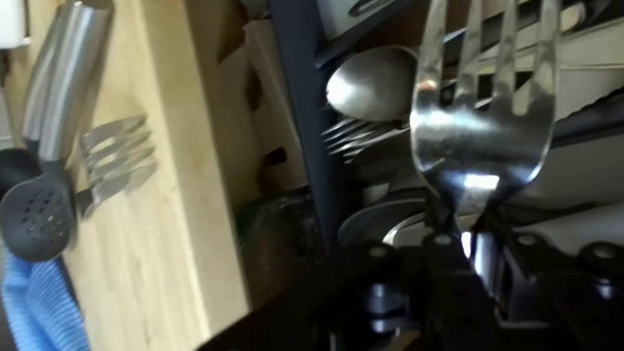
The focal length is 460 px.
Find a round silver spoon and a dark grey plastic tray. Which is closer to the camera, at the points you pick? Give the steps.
Round silver spoon: at (371, 83), depth ≈ 32.6 cm
Dark grey plastic tray: at (292, 70), depth ≈ 38.2 cm
Comparison: 32.6 < 38.2
Answer: round silver spoon
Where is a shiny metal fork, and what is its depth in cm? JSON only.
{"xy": [483, 139], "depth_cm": 13.8}
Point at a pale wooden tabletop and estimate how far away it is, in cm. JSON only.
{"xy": [129, 269], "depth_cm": 31.9}
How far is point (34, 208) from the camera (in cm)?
41.5
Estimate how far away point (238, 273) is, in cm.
24.5
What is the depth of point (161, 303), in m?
0.28
